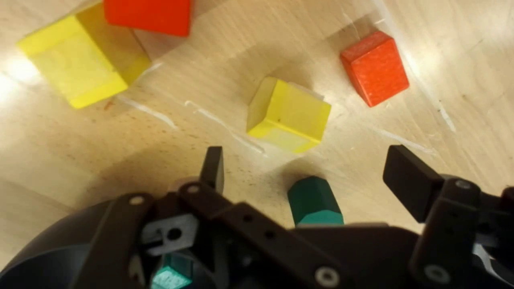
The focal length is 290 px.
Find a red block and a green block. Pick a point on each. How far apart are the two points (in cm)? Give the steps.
Red block: pixel (161, 16), depth ~ 13.5 cm
Green block: pixel (313, 203), depth ~ 22.5 cm
Offset in the image plane ~ 13.5 cm
Depth offset = 22.5 - 13.5 = 9.0 cm
Total distance = sqrt(offset in the image plane**2 + depth offset**2) = sqrt(13.5**2 + 9.0**2) = 16.2 cm
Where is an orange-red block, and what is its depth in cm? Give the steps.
Position in the image: (372, 60)
Edge pixels: (361, 40), (391, 96)
Size in pixels = sqrt((391 - 361)**2 + (96 - 40)**2) = 64 px
Actual size ~ 4.1 cm
Distance = focal length * actual size / size in pixels = 290 * 4.1 / 64 = 18.6 cm
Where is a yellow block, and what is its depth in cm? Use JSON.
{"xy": [86, 53], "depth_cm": 14.4}
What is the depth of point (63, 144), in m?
0.21
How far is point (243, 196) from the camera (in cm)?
25.2
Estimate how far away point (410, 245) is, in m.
0.08
